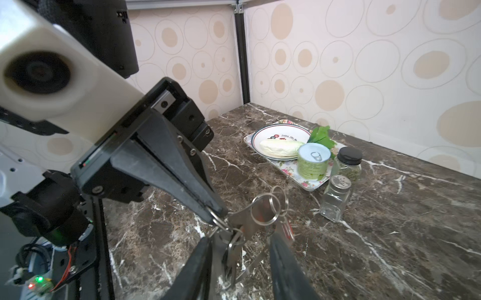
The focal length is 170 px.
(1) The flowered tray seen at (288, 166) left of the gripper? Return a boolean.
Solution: False
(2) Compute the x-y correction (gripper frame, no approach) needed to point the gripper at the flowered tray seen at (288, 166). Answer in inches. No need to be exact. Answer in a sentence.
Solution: It's 6 in right and 7 in down in the gripper's frame.
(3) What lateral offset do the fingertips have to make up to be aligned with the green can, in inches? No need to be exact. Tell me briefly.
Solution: 7 in right.
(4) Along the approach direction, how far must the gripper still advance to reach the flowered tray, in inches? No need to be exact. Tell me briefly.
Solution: 14 in along the approach axis.
